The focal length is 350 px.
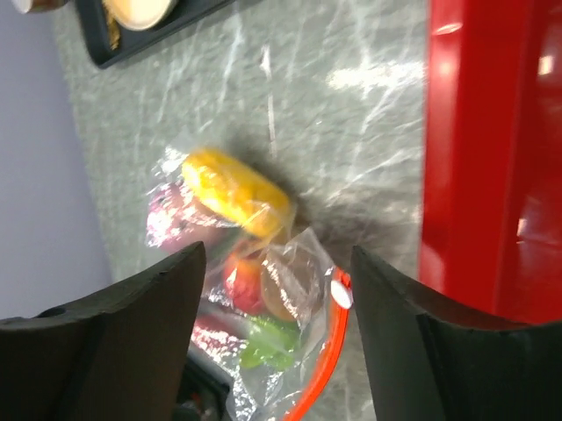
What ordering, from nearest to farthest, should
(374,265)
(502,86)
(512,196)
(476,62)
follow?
(374,265) < (476,62) < (502,86) < (512,196)

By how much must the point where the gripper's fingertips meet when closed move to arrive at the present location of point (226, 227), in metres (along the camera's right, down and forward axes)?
(-0.050, -0.002, 0.160)

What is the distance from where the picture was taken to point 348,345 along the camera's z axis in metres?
0.312

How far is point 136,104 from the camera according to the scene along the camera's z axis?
0.450 m

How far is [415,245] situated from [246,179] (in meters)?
0.146

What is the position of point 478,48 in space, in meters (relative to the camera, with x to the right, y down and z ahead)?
(0.075, -0.063, 0.134)

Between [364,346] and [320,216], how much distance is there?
0.573 feet

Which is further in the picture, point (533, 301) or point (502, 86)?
point (533, 301)

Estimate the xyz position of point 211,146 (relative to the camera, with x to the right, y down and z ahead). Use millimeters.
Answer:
(-81, -67, 366)

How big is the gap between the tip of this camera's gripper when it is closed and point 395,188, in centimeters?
12.5

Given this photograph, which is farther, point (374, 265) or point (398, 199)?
point (398, 199)

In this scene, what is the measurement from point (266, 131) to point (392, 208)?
131 millimetres

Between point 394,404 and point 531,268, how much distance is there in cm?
15.1

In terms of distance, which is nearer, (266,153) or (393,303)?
(393,303)

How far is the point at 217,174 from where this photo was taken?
0.300 meters

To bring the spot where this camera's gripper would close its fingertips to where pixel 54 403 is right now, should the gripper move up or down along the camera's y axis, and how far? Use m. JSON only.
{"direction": "down", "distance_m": 0.016}

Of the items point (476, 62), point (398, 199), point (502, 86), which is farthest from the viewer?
point (398, 199)

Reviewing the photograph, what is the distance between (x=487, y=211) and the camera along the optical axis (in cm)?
17.2

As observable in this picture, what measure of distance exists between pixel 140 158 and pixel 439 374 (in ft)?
1.616

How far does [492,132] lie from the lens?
0.158 metres

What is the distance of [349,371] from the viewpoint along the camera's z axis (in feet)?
1.051

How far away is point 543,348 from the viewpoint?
4.1cm

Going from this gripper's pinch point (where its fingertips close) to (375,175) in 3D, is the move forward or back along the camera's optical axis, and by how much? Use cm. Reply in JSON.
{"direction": "forward", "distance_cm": 9.7}

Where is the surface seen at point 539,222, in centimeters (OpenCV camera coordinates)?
(13.5, 0.7, 18.3)

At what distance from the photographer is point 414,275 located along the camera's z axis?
0.249m

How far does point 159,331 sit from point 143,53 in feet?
1.315

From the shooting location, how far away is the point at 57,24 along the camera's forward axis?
1.811 feet
